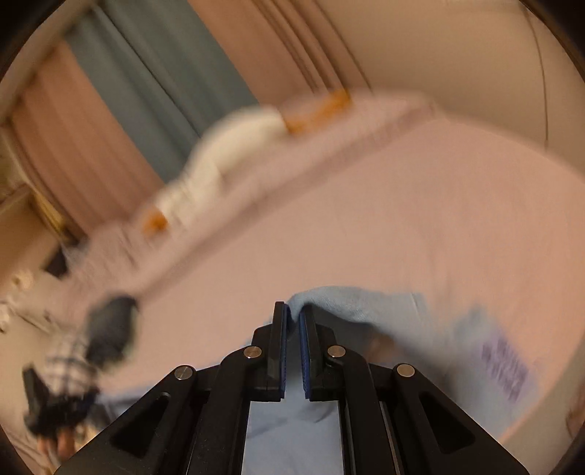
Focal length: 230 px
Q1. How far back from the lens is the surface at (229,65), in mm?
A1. 964

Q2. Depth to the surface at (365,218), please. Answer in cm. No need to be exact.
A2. 37

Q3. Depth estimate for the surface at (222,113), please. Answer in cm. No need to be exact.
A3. 110

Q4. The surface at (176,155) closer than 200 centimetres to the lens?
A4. Yep

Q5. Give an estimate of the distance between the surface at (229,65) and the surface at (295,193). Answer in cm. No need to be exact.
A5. 111

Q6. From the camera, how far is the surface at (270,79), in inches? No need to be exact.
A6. 42

